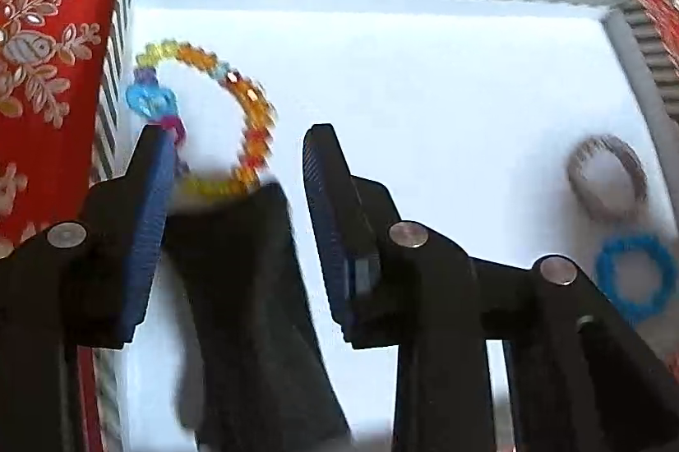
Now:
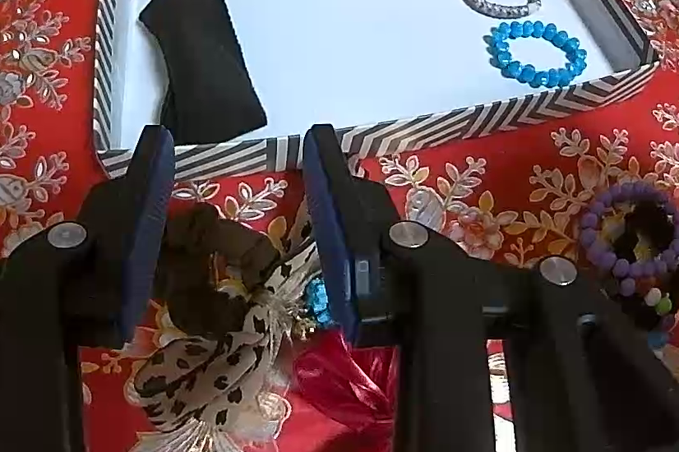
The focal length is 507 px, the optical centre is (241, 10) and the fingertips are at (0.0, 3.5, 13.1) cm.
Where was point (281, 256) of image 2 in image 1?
out of view
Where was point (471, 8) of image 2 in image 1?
[582, 207]
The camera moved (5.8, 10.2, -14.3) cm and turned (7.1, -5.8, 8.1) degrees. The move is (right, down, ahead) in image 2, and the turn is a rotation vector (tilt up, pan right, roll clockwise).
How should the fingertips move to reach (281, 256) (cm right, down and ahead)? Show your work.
Same point in image 1: out of view, so can't triangulate
Estimated depth ~ 19.9 cm
Right of the camera ~ 1.7 cm
Down from the camera ~ 10.6 cm
Offset = (right, down, depth) - fingertips = (1.7, 10.6, 19.9) - (0.0, 3.5, 13.1) = (1.7, 7.1, 6.8) cm
Between the fingers? no
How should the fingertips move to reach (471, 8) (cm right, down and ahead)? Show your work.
Same point in image 1: (582, 207)
Lens distortion: too large to triangulate
Estimated depth ~ 31.9 cm
Right of the camera ~ 15.6 cm
Down from the camera ~ -0.1 cm
Offset = (right, down, depth) - fingertips = (15.6, -0.1, 31.9) - (0.0, 3.5, 13.1) = (15.6, -3.6, 18.8) cm
Between the fingers? no
